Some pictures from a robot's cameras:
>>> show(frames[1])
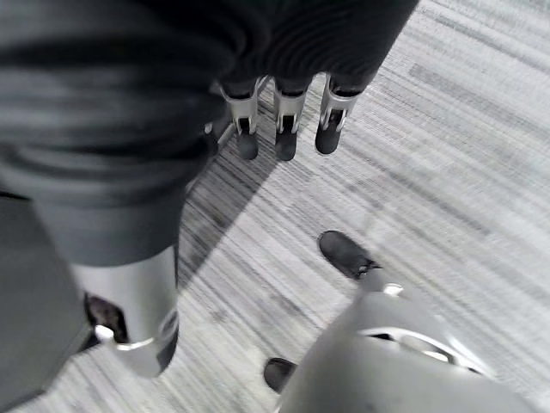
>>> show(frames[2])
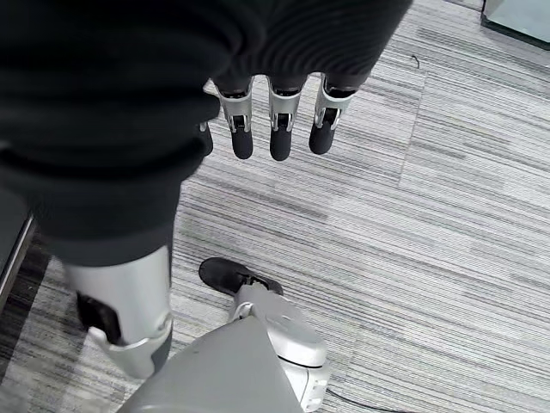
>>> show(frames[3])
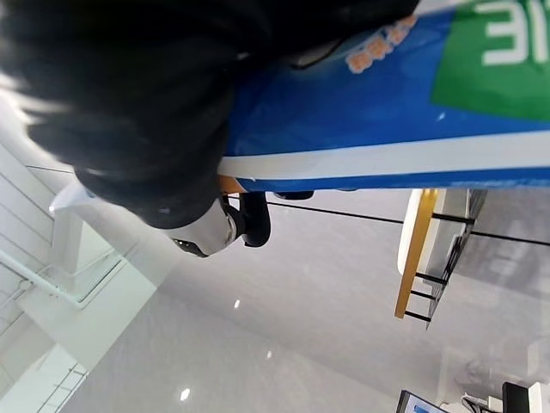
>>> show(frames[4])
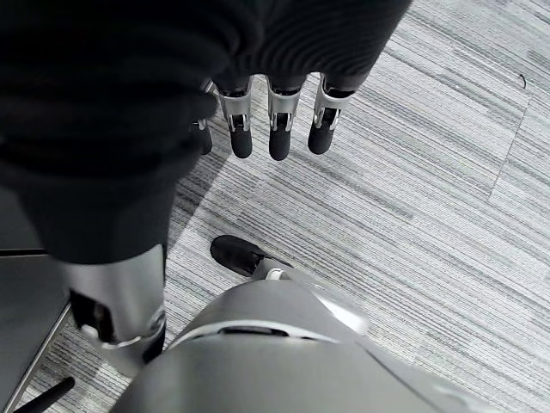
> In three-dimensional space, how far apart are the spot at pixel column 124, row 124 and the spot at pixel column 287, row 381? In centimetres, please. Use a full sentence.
The distance from the spot at pixel column 124, row 124 to the spot at pixel column 287, row 381 is 8.9 cm.
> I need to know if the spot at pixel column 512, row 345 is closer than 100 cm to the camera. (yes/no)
Yes
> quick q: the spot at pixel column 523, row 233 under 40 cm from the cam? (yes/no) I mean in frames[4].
No
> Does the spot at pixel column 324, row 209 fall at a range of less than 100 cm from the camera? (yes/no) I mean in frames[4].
Yes
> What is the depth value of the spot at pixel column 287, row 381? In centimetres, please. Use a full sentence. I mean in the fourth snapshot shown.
The spot at pixel column 287, row 381 sits 9.1 cm from the camera.
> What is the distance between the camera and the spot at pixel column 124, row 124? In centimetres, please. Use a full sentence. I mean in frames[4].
Along the camera's viewing axis, the spot at pixel column 124, row 124 is 5.1 cm out.
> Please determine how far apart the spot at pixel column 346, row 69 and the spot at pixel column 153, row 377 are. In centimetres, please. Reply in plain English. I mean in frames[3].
Straight-line distance, the spot at pixel column 346, row 69 to the spot at pixel column 153, row 377: 183.8 cm.
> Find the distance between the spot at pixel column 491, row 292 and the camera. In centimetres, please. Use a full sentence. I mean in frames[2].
The range from the camera to the spot at pixel column 491, row 292 is 56.5 cm.
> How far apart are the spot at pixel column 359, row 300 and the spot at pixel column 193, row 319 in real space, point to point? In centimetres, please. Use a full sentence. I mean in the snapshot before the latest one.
As the crow flies, the spot at pixel column 359, row 300 to the spot at pixel column 193, row 319 is 125.1 cm.
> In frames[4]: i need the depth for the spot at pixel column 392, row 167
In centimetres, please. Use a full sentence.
The estimated depth of the spot at pixel column 392, row 167 from the camera is 58.7 cm.
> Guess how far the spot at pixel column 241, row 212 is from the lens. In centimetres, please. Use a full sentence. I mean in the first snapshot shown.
By my estimate, the spot at pixel column 241, row 212 is 63.1 cm from the camera.
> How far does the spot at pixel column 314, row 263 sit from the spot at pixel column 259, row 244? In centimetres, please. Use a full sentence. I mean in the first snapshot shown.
A string stretched from the spot at pixel column 259, row 244 to the spot at pixel column 314, row 263 would measure 12.8 cm.
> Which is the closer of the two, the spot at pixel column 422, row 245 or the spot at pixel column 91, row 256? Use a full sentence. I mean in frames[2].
Of the spot at pixel column 422, row 245 and the spot at pixel column 91, row 256, the lower depth value goes to the spot at pixel column 91, row 256.
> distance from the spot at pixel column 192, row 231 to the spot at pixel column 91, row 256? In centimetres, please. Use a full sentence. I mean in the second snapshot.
As the crow flies, the spot at pixel column 192, row 231 to the spot at pixel column 91, row 256 is 53.4 cm.
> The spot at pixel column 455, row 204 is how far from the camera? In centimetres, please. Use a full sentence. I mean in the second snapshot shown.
The photo places the spot at pixel column 455, row 204 at a depth of 59.5 cm.
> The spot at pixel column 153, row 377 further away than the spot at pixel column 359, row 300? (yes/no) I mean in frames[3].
Yes
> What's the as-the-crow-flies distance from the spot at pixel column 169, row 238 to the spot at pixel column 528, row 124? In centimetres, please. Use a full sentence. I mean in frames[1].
From the spot at pixel column 169, row 238 to the spot at pixel column 528, row 124 it is 69.3 cm.
